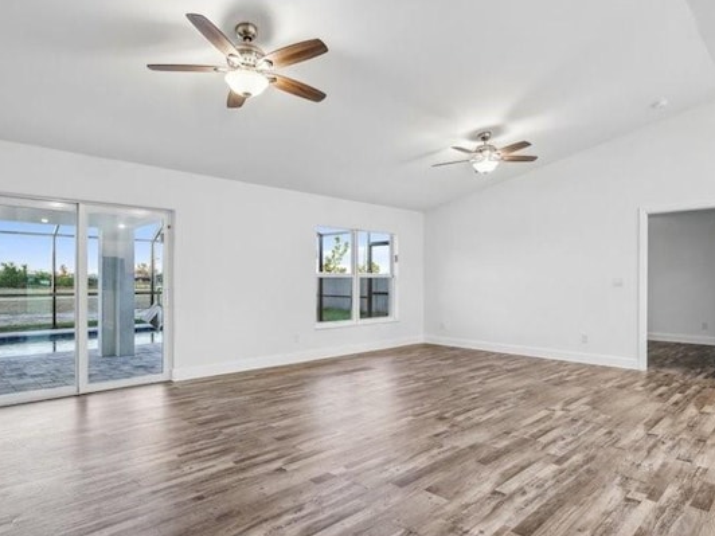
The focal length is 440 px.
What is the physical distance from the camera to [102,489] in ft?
8.48

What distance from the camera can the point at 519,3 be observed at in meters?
3.30

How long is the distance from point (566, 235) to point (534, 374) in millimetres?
2291

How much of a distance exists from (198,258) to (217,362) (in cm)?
134

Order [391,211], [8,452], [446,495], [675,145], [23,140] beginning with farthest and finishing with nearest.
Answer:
[391,211] > [675,145] > [23,140] > [8,452] > [446,495]

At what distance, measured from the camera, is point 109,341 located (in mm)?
5671

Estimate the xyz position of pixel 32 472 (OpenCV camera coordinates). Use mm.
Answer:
(-2097, 1326, 2835)

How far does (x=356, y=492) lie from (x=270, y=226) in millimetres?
4424

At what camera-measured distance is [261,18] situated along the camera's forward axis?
3.06m

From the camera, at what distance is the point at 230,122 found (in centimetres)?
450

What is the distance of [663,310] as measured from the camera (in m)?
8.53

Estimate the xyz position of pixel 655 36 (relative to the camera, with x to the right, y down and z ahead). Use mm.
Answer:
(2653, -2049, 4007)

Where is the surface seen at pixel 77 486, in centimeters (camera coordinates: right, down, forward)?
(-168, 132, 262)

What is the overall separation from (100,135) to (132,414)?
2.69m

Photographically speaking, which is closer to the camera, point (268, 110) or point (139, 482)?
point (139, 482)

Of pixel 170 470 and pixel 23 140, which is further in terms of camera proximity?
pixel 23 140

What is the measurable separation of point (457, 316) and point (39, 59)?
6.67m

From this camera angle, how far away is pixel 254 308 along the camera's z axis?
6100 mm

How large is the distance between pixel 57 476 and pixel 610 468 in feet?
11.7

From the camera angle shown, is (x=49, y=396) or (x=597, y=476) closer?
(x=597, y=476)

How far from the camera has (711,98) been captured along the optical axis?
5.47 metres

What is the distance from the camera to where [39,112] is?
12.8 ft

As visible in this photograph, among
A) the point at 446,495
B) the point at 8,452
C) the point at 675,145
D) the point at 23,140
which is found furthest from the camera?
the point at 675,145
